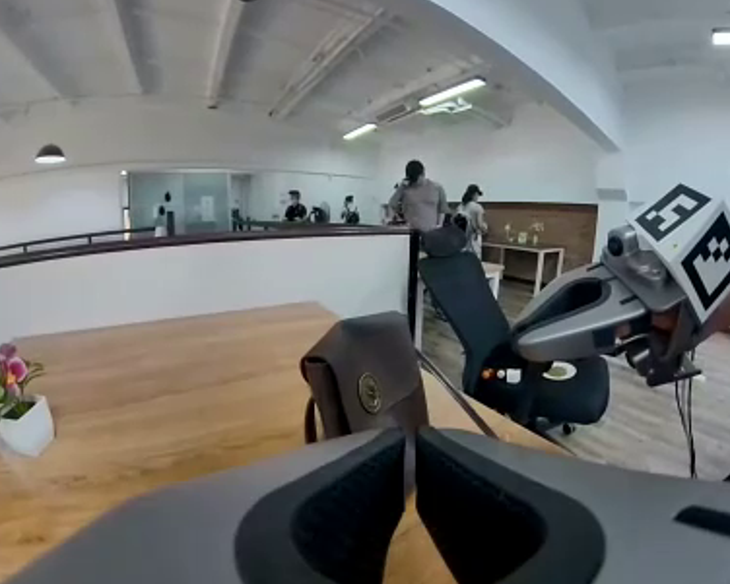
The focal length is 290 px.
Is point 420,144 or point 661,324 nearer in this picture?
point 661,324

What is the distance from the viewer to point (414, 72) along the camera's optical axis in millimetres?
3876

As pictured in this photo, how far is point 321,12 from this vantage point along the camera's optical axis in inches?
109.35

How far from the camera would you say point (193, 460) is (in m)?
0.345

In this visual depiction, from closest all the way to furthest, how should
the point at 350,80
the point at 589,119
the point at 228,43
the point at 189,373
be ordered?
the point at 189,373, the point at 589,119, the point at 228,43, the point at 350,80

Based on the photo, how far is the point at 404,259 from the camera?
128.9 cm

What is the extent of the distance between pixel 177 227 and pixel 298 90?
3.889 metres

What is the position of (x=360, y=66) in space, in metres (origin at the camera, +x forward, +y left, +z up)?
(3.878, 0.167, 3.503)

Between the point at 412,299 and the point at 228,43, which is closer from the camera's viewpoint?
the point at 412,299

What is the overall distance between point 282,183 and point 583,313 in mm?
6656

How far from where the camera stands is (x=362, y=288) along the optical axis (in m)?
1.209

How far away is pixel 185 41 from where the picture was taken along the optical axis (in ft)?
10.433

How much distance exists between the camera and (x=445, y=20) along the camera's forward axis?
3.853ft

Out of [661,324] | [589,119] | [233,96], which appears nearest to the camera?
[661,324]

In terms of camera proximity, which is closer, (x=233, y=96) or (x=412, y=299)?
(x=412, y=299)

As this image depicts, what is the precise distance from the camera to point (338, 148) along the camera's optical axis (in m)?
5.890

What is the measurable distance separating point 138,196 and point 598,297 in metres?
7.560

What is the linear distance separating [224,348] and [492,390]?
0.944 meters

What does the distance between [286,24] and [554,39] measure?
10.865 feet

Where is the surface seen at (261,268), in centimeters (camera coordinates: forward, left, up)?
(98.1, 35.3, 7.7)

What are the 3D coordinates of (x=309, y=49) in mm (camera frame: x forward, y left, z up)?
(3622, 937, 3615)

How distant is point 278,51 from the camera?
366.3cm

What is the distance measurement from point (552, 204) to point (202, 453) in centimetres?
469.0
